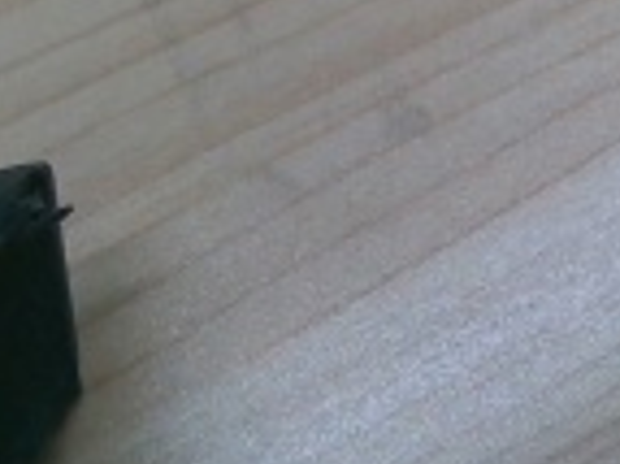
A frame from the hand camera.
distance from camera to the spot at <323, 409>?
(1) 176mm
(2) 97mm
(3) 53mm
2
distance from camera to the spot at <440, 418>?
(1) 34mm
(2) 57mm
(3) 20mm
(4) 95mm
4
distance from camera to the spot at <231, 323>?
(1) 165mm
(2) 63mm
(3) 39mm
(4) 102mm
4
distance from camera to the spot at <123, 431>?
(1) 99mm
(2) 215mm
1
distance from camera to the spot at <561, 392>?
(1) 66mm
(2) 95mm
2
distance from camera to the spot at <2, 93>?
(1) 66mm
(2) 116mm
2
